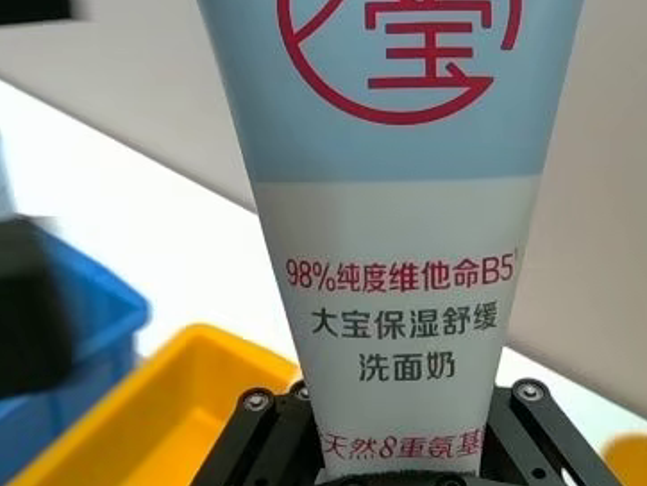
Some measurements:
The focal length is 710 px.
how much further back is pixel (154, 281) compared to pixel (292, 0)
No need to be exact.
48cm
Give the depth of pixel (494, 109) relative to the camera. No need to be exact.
9cm
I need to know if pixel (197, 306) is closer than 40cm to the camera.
no
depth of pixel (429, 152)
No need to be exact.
9cm
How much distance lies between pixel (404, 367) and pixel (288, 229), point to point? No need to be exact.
3cm
